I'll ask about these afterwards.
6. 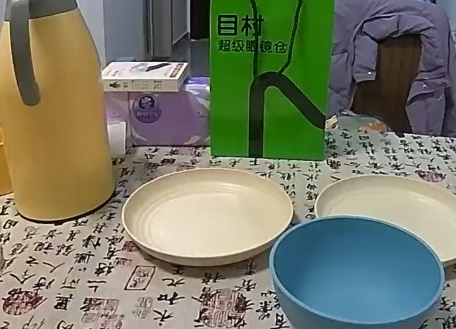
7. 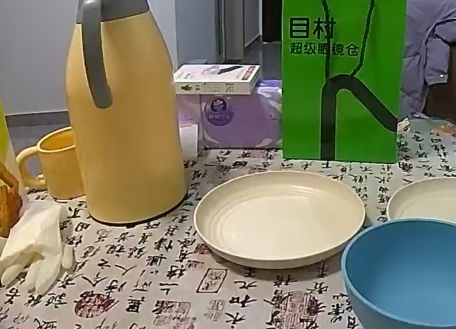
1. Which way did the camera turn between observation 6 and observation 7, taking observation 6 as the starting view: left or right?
Left.
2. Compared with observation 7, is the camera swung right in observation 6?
Yes.
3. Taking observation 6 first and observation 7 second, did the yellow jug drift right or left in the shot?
Right.
